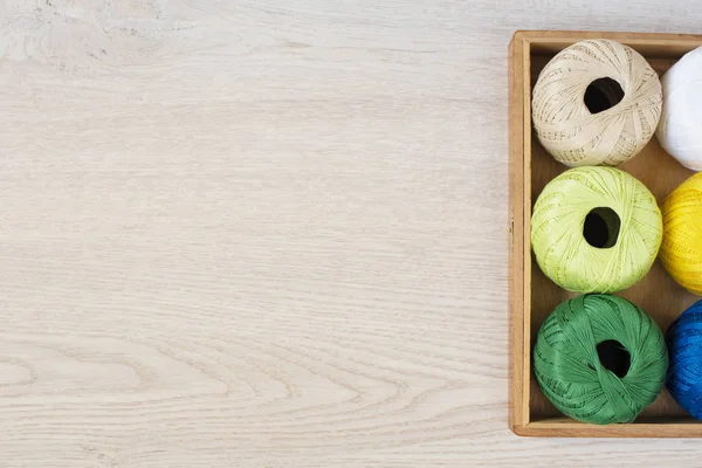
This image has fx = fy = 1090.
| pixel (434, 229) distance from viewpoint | 67.5 cm |
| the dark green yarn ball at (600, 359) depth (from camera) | 65.1 cm |
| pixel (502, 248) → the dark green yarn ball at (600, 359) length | 8.9 cm |
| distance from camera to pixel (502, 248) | 67.4 cm |
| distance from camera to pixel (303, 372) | 67.0 cm |
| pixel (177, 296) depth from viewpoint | 67.2 cm |
